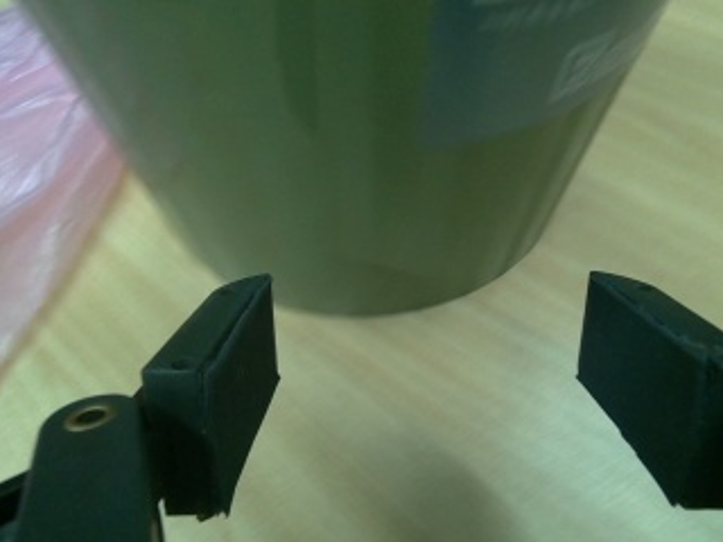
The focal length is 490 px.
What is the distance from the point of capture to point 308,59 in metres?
0.087

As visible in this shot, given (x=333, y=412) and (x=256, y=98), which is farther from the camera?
(x=333, y=412)

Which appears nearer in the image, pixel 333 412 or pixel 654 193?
pixel 333 412

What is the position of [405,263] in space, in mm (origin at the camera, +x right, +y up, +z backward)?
(13, 2, -139)

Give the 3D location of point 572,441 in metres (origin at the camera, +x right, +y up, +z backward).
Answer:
(0.060, -0.048, -0.134)

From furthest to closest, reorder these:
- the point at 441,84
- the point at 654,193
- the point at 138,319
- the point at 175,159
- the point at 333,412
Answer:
the point at 654,193 > the point at 138,319 > the point at 333,412 > the point at 175,159 > the point at 441,84

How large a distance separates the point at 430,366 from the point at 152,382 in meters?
0.099

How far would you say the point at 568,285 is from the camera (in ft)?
0.546

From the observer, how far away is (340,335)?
0.519ft

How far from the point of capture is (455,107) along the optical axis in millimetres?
98

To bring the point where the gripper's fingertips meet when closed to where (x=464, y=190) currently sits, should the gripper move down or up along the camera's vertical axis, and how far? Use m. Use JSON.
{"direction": "up", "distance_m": 0.028}

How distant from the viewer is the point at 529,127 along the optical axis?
0.109 meters

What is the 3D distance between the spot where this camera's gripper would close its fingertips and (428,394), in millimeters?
44

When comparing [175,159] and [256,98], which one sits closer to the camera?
[256,98]

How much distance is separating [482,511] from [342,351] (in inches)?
2.38

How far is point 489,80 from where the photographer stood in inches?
3.70

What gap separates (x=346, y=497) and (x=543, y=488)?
0.052m

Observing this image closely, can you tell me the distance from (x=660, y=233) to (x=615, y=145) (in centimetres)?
5.1

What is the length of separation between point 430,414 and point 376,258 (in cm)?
4.8

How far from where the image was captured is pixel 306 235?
12.9 cm

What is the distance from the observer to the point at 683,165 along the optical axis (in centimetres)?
20.2

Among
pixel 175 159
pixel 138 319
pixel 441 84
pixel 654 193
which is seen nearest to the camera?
pixel 441 84

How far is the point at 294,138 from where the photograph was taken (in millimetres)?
102

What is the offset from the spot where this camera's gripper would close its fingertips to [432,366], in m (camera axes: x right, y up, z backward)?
(0.007, -0.021, -0.039)

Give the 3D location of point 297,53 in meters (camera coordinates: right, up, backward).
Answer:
(-0.011, 0.038, -0.086)

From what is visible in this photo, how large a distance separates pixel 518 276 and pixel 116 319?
13.6 centimetres

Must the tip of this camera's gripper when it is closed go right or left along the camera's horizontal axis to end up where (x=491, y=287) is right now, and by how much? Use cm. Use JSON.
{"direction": "right", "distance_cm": 3.0}
